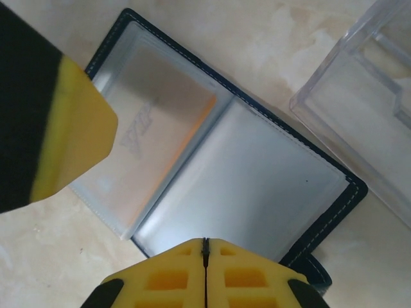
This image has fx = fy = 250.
distance from fingertips to the stand located at [366, 96] (centimeters)? A rough figure will do.
Answer: The stand located at [366, 96] is 10 centimetres away.
How far ahead along the tool axis is the card located at [154, 122] from the TCP (centimeters)? A rough figure will do.
Answer: 6 centimetres in the pointing direction.
Calculate the gripper-frame translation, excluding approach, that aligns the gripper with the card located at [154, 122]. (in centimeters) A rough figure will do.
Answer: Move 3 centimetres to the left and 3 centimetres up.
